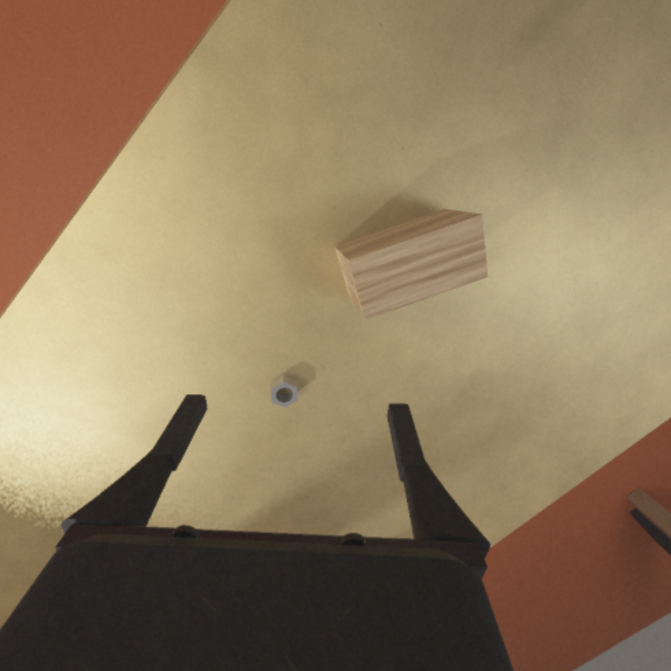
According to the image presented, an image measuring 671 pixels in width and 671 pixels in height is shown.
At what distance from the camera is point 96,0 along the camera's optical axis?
0.759 m

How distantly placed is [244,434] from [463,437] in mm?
196

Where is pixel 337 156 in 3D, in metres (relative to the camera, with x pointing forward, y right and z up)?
(0.191, 0.001, 0.105)

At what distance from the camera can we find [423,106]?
189 millimetres

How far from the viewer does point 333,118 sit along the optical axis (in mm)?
183

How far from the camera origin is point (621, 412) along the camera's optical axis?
1.090 ft

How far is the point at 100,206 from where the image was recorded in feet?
0.588

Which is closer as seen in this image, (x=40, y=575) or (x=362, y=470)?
(x=40, y=575)

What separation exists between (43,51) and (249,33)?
1.069m

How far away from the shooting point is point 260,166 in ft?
0.610

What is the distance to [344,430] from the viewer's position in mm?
279

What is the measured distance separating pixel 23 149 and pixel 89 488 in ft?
3.510

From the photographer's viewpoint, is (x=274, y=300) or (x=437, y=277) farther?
(x=274, y=300)

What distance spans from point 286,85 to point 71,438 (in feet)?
0.900

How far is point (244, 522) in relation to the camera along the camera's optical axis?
30.3cm

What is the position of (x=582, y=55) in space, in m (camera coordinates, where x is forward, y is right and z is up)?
(0.193, 0.144, 0.163)

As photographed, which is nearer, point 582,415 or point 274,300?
point 274,300
